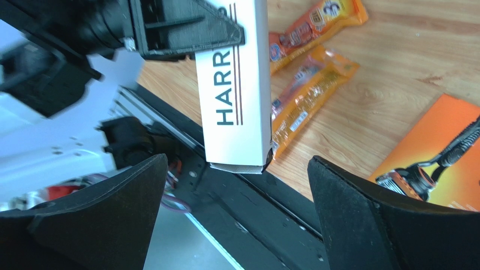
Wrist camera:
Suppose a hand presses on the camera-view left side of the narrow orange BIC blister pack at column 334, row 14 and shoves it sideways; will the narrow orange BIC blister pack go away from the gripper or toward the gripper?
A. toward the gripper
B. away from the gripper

B

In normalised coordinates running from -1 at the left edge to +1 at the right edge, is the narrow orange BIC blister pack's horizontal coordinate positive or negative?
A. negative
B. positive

B

